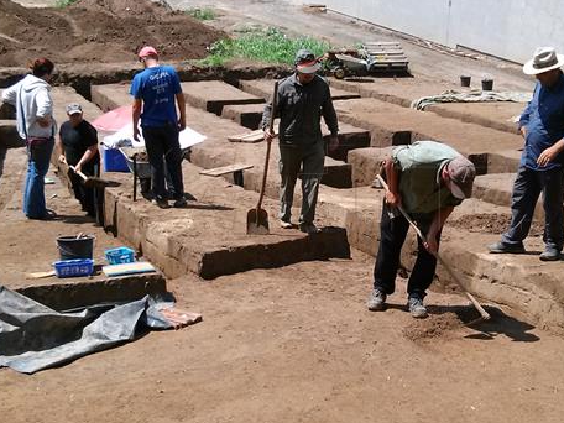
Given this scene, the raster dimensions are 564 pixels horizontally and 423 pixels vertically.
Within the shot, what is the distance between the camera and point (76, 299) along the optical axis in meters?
7.43

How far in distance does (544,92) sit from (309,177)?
2266 millimetres

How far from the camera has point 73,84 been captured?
17.5 meters

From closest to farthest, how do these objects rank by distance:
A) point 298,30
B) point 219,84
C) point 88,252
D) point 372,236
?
point 88,252
point 372,236
point 219,84
point 298,30

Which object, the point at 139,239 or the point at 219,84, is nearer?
the point at 139,239

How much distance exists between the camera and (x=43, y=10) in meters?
24.4

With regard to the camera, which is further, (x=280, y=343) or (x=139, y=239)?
(x=139, y=239)

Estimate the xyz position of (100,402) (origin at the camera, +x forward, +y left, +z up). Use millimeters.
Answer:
(5884, 1099, -1160)

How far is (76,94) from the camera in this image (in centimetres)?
1681

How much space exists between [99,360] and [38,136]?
3498 millimetres

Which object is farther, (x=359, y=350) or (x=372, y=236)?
(x=372, y=236)

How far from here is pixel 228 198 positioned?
10096mm

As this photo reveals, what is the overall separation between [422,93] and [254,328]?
10367 millimetres

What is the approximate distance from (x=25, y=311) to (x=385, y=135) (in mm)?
7560

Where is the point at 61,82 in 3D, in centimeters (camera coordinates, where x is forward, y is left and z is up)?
(1738, 398, 234)

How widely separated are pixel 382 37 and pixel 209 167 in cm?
1558

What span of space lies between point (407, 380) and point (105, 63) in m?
13.8

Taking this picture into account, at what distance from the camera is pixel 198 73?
1829 cm

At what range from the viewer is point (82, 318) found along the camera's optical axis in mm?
7012

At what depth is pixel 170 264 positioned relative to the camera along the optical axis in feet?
28.3

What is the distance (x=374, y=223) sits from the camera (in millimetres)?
9117

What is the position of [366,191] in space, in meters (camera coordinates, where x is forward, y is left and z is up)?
(11.31, -1.01, 0.24)

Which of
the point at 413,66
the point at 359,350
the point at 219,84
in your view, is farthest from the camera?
the point at 413,66
